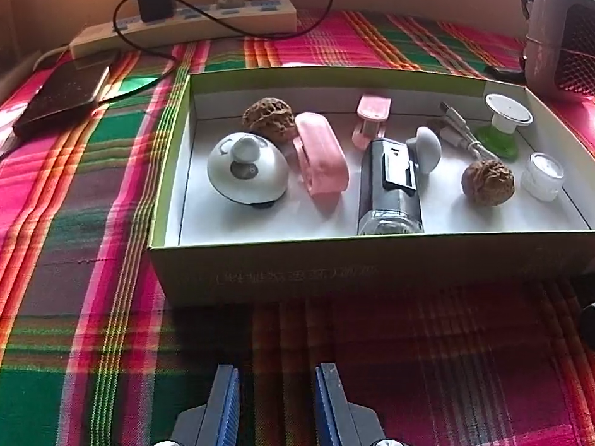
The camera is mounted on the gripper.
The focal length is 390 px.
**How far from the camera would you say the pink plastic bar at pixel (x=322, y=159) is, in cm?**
It's roughly 18 cm from the lens.

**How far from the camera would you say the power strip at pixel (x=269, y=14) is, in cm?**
It's roughly 34 cm from the lens.

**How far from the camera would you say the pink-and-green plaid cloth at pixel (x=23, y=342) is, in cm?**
It's roughly 15 cm from the lens.

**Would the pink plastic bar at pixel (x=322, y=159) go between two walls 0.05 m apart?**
yes

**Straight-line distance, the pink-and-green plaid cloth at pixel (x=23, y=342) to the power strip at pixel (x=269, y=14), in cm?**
They're about 38 cm apart.

